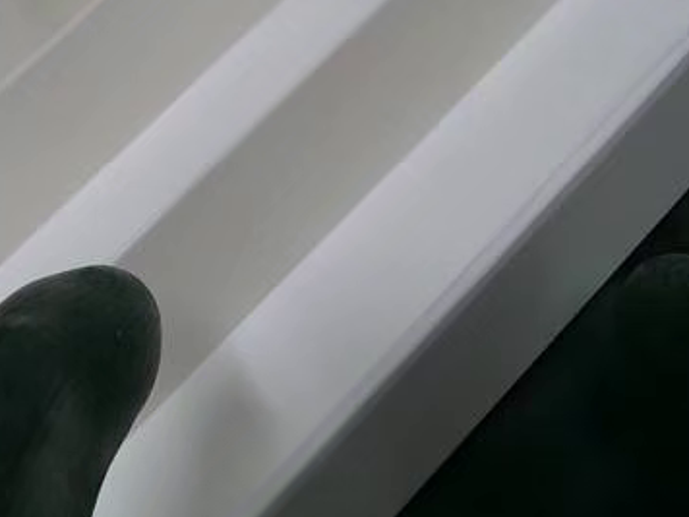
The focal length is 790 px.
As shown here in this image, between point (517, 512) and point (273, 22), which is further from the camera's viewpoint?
point (273, 22)

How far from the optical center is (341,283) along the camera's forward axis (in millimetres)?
142

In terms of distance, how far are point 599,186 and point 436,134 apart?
0.153ft

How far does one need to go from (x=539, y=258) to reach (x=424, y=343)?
21 millimetres

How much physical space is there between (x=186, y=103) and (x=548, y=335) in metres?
0.116

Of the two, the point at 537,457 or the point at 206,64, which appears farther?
the point at 206,64

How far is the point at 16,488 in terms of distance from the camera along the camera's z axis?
6.1 cm

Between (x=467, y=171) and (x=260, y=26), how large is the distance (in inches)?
3.35

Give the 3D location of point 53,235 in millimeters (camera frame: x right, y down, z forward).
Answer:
(-69, -5, 182)

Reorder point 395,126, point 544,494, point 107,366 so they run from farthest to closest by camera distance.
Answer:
point 395,126
point 544,494
point 107,366

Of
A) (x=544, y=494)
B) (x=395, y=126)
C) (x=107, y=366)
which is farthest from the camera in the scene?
(x=395, y=126)

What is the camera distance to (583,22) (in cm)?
15.1

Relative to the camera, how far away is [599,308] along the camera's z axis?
0.393 ft

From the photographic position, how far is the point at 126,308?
0.090 meters

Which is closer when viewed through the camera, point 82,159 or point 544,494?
point 544,494

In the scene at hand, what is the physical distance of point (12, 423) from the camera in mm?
63

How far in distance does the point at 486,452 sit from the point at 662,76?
2.39 inches

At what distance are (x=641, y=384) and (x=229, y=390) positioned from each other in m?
0.071

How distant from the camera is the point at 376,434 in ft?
0.339

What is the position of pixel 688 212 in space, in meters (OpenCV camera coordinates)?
(0.056, -0.008, 0.130)

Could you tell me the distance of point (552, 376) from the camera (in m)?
0.118

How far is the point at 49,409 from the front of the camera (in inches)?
2.65

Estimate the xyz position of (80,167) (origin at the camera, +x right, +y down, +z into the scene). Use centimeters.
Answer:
(-6.5, -2.2, 18.9)
